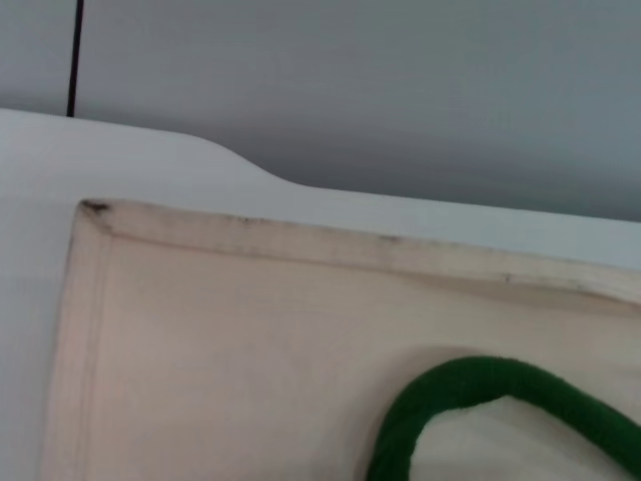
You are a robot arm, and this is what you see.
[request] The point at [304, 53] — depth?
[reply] 27.1cm
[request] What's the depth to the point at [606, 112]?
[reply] 30.0cm
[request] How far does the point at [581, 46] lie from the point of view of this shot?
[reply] 28.6cm
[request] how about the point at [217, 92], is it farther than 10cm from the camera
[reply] Yes
